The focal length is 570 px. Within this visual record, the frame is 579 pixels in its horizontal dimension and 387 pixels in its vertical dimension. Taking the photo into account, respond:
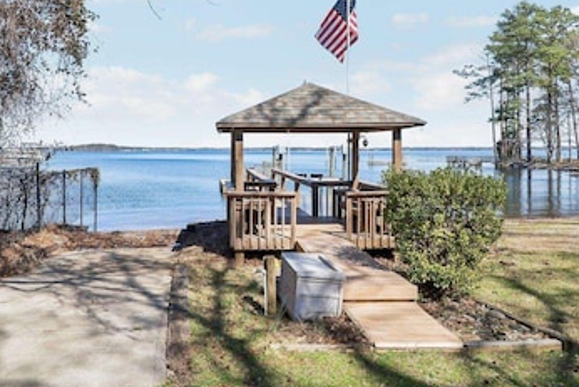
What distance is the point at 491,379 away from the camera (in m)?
4.79

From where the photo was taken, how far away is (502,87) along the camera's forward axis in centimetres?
5780

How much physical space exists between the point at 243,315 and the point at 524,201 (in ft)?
73.7

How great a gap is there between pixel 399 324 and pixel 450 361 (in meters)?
0.90

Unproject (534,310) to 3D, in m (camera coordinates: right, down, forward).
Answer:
(2.80, 1.33, 6.89)

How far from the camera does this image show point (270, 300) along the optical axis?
264 inches

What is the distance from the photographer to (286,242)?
31.5 feet

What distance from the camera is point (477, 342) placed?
5.53m

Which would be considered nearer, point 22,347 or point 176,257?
point 22,347

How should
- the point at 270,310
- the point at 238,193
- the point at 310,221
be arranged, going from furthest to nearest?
1. the point at 310,221
2. the point at 238,193
3. the point at 270,310

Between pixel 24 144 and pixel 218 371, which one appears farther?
pixel 24 144

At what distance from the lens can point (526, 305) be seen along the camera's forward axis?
7101mm

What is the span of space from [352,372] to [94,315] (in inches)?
123

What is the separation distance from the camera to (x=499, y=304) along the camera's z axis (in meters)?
7.14

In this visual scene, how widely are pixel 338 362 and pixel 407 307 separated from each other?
72.1 inches

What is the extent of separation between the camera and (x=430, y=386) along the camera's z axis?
15.1 ft

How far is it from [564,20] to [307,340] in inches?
2139

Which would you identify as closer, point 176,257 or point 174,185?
point 176,257

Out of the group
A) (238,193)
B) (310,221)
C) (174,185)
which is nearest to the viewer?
(238,193)

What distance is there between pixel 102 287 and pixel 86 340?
98.7 inches

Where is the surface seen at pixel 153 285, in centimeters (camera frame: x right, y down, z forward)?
(-195, 129, 805)

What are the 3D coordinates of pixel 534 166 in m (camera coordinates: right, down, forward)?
(24.50, -2.84, 59.07)

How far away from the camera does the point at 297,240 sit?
31.7ft
